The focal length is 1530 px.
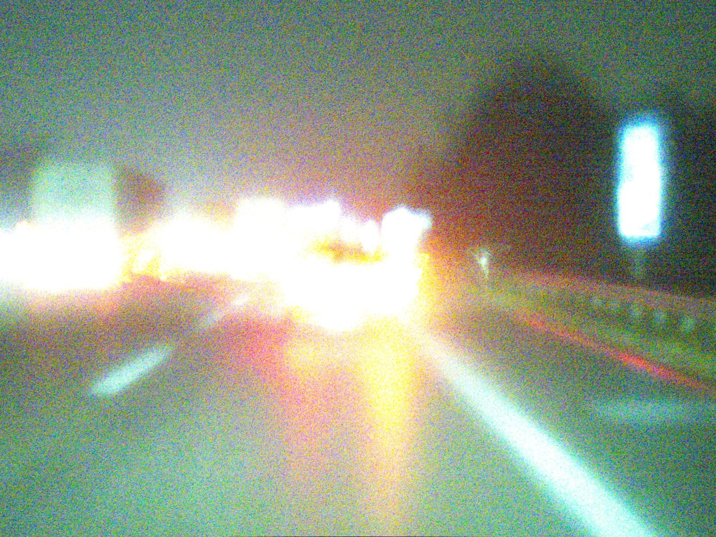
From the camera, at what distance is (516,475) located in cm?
987

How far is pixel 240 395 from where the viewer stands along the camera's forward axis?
14.9 m

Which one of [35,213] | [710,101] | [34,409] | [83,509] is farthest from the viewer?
[35,213]

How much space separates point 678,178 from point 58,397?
64.9 feet

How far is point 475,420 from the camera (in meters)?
13.2

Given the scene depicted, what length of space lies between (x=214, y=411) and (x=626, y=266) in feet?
64.9

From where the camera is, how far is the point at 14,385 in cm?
1572

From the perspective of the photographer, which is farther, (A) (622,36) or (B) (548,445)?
(A) (622,36)

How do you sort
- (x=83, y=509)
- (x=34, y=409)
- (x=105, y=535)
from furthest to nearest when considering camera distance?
(x=34, y=409), (x=83, y=509), (x=105, y=535)

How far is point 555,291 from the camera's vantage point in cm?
3223

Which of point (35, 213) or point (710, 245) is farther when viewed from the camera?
point (35, 213)

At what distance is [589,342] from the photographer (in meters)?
32.1

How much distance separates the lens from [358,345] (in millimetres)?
22529

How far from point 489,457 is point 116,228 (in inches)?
1470

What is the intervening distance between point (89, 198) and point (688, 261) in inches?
842

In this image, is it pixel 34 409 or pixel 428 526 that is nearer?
pixel 428 526

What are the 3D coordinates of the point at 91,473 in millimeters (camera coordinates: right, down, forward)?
(-1710, 1311, 9847)

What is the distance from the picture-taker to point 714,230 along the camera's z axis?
1250 inches

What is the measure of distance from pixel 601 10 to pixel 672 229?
15.6 feet

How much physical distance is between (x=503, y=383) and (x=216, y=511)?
308 inches

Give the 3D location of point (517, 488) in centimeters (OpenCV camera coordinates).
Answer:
(99, 136, 953)

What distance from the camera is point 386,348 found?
892 inches

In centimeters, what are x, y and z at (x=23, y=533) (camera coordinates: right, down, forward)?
(-173, 137, 794)
